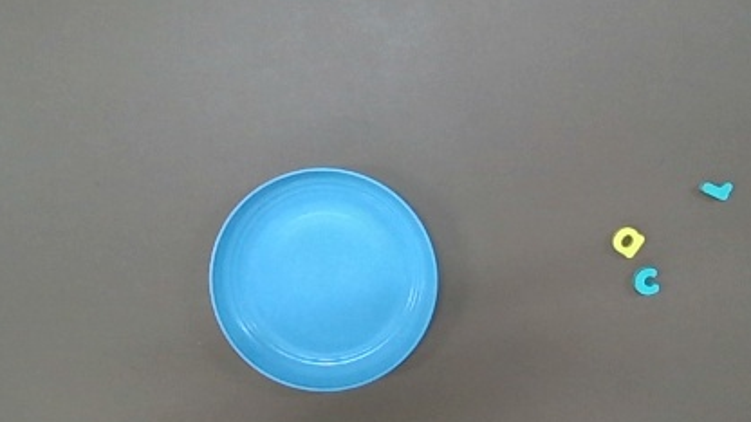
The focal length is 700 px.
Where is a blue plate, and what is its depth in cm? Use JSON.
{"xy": [322, 276], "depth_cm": 62.6}
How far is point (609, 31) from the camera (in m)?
0.614
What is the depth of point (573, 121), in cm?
62.2
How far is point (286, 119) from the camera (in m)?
0.616
